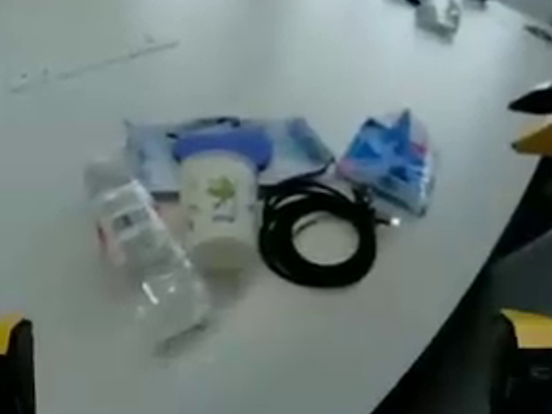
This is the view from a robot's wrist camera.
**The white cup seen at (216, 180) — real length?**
0.098 metres

